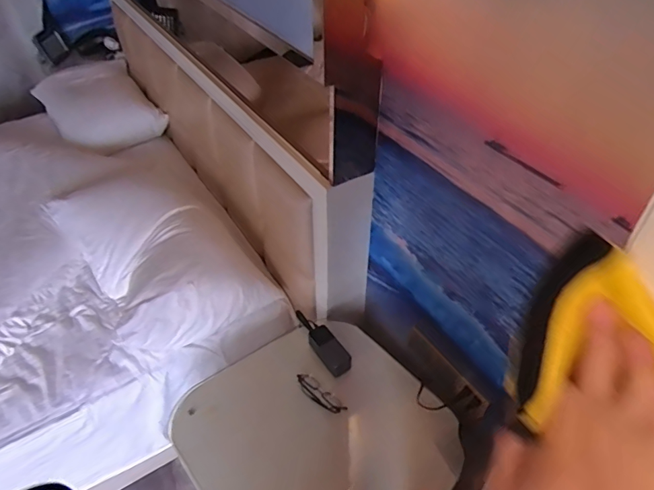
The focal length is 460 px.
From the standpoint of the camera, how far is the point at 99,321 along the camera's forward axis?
52.27 inches

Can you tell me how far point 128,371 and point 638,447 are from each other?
1207 mm

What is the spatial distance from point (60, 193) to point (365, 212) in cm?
107.6

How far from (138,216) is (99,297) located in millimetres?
275

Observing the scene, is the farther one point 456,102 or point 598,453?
point 456,102

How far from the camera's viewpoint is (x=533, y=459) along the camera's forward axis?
244 millimetres

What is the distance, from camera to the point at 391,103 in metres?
0.881

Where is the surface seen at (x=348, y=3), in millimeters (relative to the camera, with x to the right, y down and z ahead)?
(36, -393, 753)

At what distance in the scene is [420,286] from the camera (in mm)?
1045

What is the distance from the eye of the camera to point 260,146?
123.0 cm

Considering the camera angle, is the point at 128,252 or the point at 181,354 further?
the point at 128,252

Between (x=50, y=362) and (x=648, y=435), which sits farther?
(x=50, y=362)

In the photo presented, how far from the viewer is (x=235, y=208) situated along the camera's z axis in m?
1.500

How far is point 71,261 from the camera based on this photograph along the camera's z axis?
1.459 m

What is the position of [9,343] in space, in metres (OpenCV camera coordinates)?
(-0.866, 0.269, 1.262)

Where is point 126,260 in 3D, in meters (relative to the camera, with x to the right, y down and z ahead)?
(-0.602, 0.048, 1.392)

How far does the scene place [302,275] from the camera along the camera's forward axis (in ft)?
4.321

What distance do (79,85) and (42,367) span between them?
1.530m

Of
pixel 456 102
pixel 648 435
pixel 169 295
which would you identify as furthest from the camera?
pixel 169 295

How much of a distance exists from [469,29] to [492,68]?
0.212ft

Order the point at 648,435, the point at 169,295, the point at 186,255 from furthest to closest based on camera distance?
the point at 186,255 > the point at 169,295 > the point at 648,435

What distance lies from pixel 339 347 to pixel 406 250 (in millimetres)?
302

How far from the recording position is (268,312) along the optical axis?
1.326 m
